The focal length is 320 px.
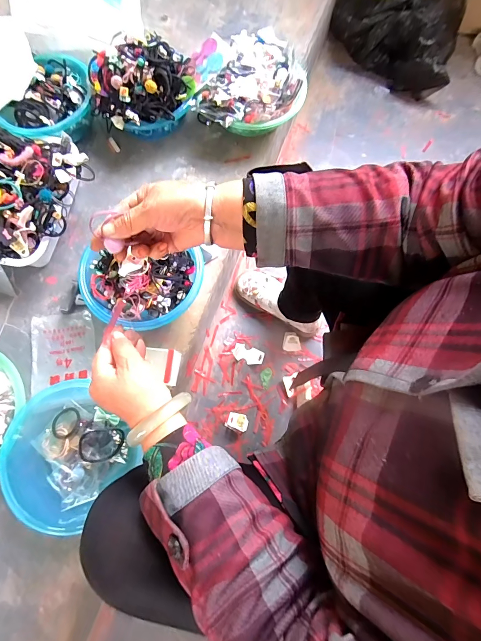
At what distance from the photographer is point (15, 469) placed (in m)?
0.491

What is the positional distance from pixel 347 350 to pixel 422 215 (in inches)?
6.48

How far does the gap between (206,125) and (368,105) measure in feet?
1.956

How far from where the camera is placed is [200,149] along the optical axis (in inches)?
29.19

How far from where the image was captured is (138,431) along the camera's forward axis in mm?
297

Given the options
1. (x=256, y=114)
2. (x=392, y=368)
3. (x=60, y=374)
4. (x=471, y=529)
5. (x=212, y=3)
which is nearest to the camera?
(x=471, y=529)

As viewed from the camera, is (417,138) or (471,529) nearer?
(471,529)

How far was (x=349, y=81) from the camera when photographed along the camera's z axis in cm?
106.8

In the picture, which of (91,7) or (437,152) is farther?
(437,152)

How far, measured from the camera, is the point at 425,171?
30.8cm

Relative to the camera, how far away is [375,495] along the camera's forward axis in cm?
20.6

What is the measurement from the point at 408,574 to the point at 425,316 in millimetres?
168

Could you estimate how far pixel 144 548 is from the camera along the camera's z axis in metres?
0.294

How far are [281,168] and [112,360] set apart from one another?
0.875 feet

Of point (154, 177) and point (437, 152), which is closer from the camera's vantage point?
point (154, 177)

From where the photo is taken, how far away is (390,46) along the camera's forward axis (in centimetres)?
98.5

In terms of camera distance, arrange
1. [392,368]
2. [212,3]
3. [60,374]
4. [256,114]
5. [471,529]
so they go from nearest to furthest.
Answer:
[471,529] → [392,368] → [60,374] → [256,114] → [212,3]

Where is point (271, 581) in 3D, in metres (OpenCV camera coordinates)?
(0.024, 0.209, 0.257)

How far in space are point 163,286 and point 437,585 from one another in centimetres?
52.4

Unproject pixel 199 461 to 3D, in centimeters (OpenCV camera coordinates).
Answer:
(-3.8, 12.8, 28.6)

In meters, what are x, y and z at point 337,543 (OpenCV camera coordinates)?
(0.065, 0.152, 0.222)

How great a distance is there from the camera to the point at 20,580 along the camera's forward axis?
50.1 centimetres

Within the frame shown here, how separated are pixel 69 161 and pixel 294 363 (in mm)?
653
